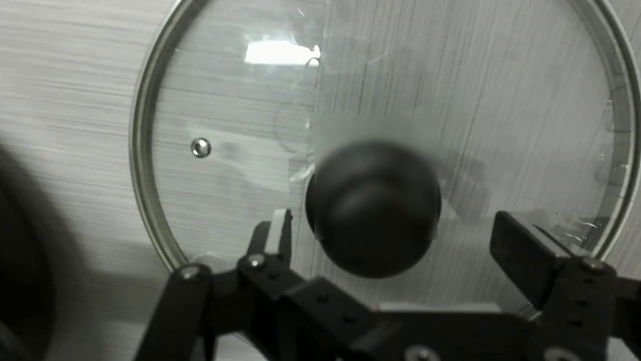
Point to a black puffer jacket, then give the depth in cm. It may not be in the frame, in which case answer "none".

none

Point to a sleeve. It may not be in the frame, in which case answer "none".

none

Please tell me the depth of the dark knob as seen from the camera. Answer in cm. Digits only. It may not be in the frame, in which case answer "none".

15.4

